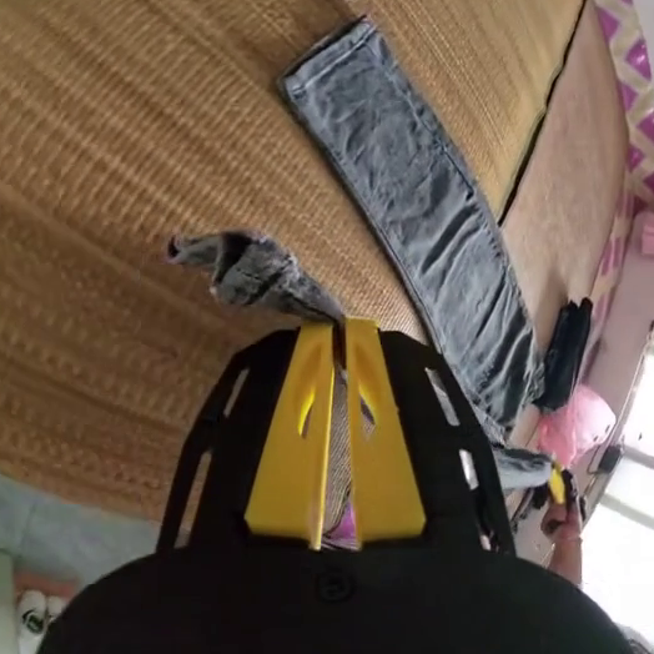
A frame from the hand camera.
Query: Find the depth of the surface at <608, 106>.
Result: 981 mm.
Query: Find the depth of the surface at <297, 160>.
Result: 352 mm.
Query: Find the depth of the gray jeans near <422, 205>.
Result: 474 mm.
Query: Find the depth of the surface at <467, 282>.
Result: 587 mm.
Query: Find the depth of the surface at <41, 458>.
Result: 270 mm.
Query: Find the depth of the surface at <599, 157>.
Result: 983 mm.
